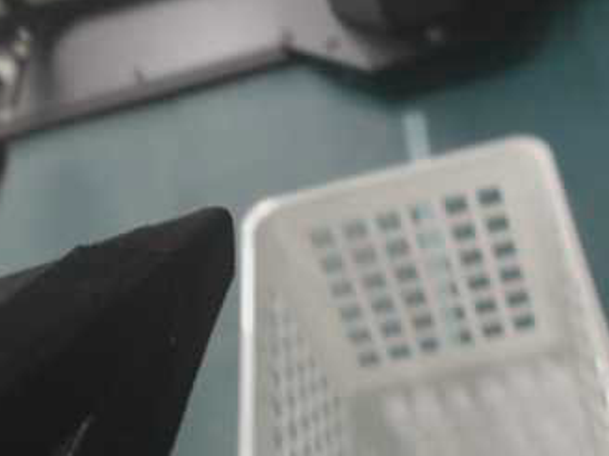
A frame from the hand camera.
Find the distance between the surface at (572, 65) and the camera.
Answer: 718 mm.
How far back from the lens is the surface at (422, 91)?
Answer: 742 mm.
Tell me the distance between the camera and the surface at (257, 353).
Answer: 464 mm.
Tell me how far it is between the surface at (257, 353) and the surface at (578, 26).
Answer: 380 mm.
